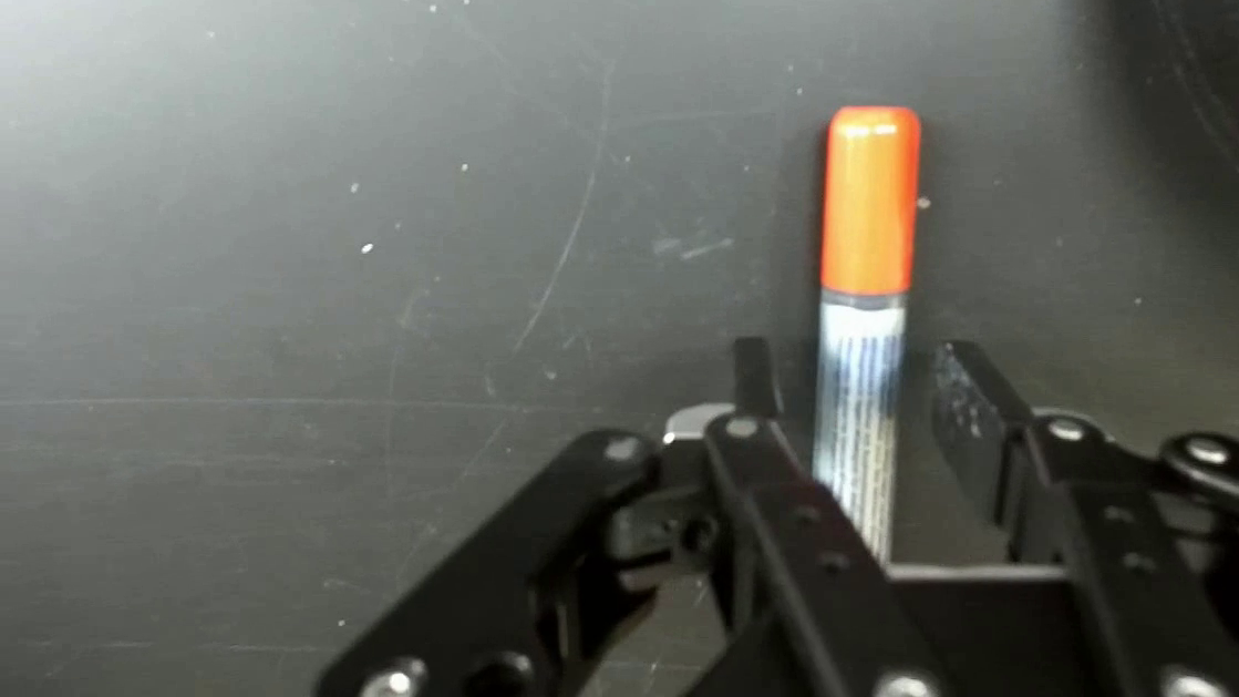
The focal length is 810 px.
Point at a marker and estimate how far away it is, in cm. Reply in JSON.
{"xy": [873, 135], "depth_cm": 16.0}
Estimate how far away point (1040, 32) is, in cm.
16.7
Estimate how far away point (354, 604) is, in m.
0.200
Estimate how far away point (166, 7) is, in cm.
16.3
